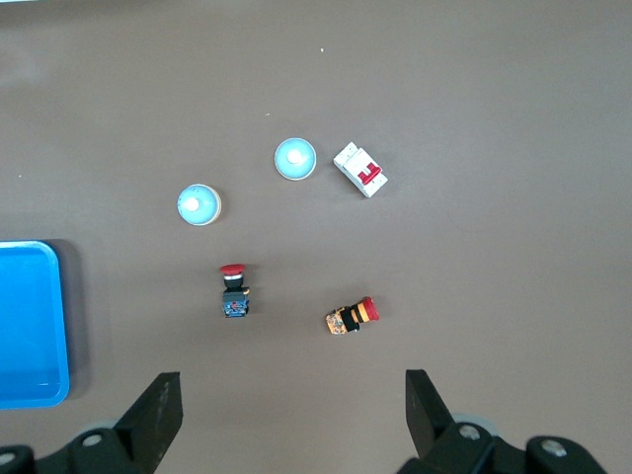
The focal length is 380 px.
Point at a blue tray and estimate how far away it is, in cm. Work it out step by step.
Location: (34, 355)
Endpoints: (34, 241), (34, 407)
Size in the image = 407 − 241 = 166 px
Actual size ≈ 26.1 cm
Distance = focal length × actual size ÷ size in the image = 380 × 26.1 ÷ 166 = 59.7 cm
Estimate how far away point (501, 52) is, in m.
0.578
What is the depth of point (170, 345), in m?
0.615
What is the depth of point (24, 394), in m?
0.611
